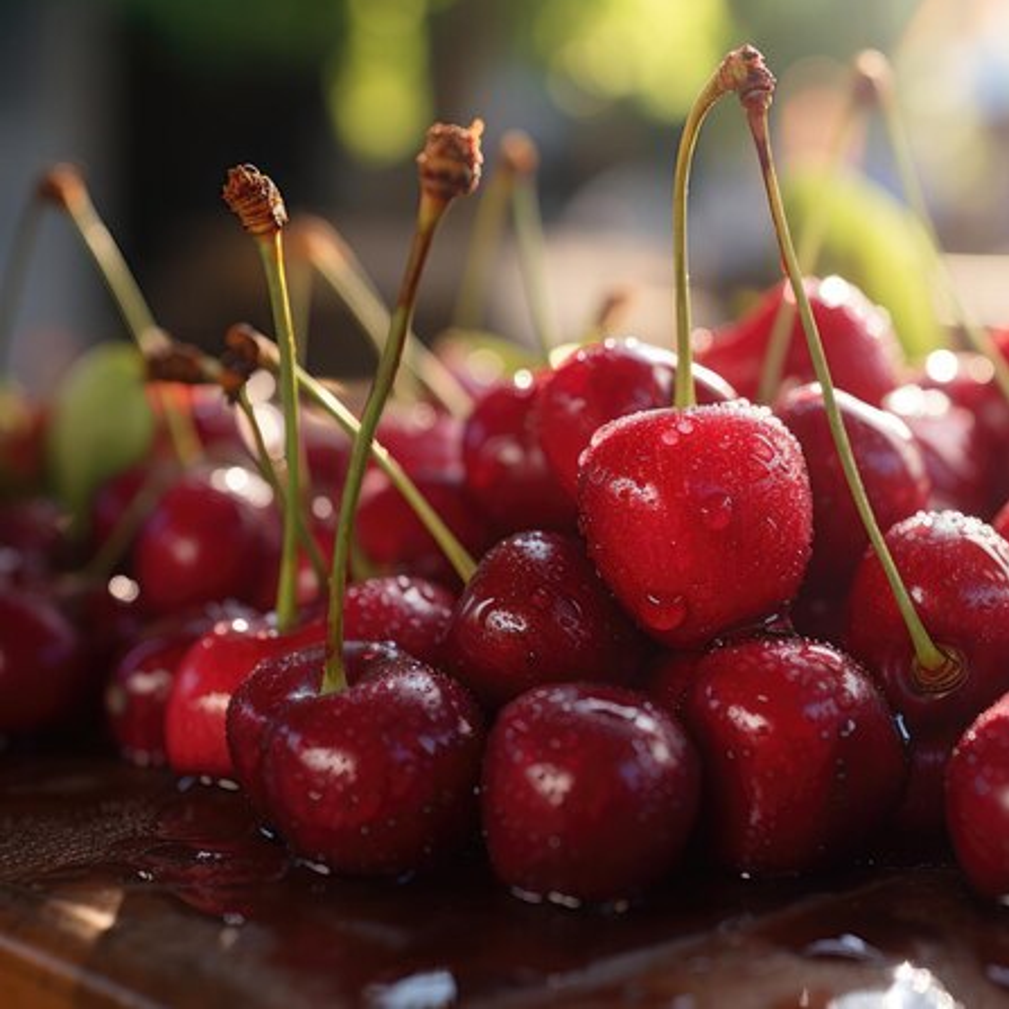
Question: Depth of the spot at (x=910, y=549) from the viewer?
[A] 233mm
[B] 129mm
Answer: A

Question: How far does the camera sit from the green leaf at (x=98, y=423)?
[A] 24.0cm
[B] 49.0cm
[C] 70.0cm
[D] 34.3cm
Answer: D

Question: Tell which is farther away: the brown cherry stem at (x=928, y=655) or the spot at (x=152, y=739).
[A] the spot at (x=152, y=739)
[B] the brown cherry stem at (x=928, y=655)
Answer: A

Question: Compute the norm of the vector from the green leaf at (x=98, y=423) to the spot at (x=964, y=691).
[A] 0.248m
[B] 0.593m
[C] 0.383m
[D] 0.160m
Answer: D

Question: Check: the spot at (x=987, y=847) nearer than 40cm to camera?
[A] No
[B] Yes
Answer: B

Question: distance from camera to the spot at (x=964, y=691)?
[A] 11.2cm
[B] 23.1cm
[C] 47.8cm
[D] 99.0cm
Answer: B

